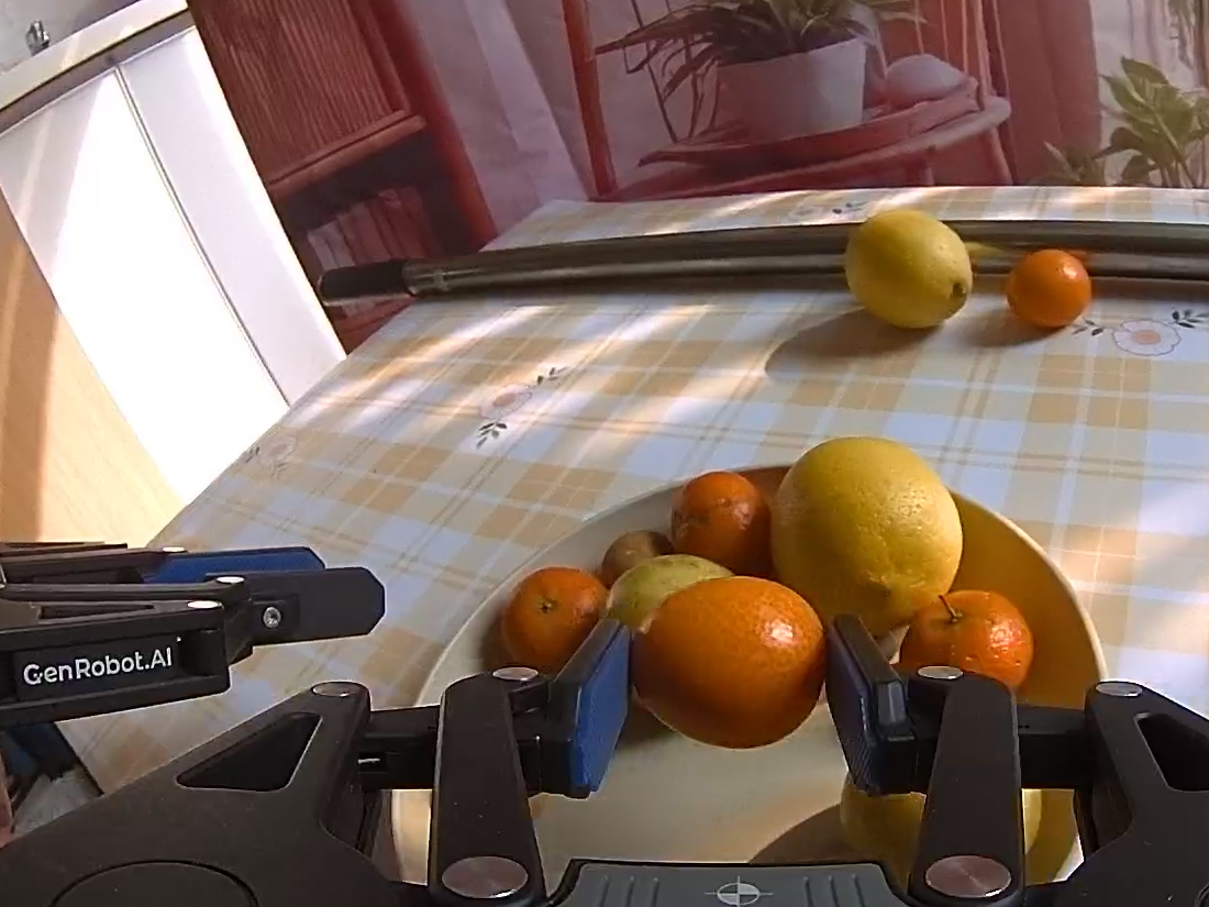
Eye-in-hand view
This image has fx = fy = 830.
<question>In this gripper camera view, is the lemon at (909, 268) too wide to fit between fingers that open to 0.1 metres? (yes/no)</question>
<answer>no</answer>
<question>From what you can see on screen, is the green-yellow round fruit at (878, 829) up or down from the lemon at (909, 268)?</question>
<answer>down</answer>
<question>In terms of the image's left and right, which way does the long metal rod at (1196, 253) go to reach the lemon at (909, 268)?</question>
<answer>left</answer>
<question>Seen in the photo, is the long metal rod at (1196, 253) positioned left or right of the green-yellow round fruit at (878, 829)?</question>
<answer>right</answer>
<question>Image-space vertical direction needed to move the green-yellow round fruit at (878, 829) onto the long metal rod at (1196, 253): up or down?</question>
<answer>up</answer>
